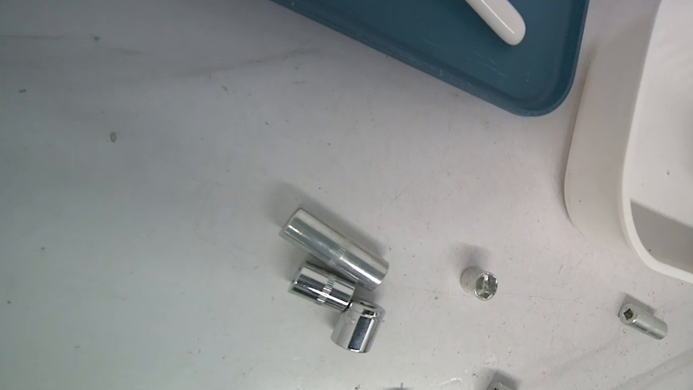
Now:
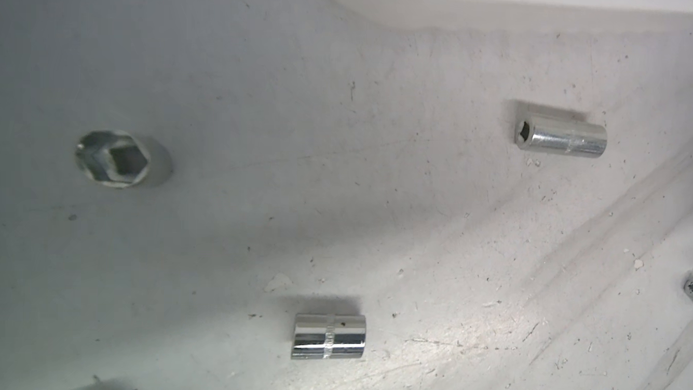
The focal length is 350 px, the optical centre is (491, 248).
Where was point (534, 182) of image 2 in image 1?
[619, 341]
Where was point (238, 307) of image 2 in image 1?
[471, 366]
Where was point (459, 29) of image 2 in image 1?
[613, 252]
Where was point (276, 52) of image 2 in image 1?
[540, 245]
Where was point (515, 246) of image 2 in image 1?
[599, 378]
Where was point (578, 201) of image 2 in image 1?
[637, 360]
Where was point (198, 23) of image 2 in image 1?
[520, 226]
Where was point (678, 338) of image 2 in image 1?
out of view
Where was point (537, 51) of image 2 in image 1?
[642, 271]
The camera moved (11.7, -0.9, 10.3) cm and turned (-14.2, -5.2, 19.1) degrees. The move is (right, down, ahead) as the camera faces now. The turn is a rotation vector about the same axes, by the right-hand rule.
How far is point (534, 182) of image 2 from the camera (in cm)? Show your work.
In image 1: (619, 341)
Lens distortion: small
Corrected for the turn = (619, 341) rotated by (14.2, 5.2, -19.1) degrees = (663, 203)
Disparity in x = 663 - 534 = 129 px
Pixels from centre = 663 - 491 = 172 px
Depth = (focal length · move right - pixels from centre · move ahead) / disparity = (350 · 11.7 - 172 · 10.3) / 129 = (4095 - 1771.6) / 129 = 2323.4 / 129 = 18.0 cm
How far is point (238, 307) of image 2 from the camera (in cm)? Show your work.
In image 1: (471, 366)
Lens distortion: small, but non-square pixels can throw off triangulation
Estimated depth ≈ 13.1 cm
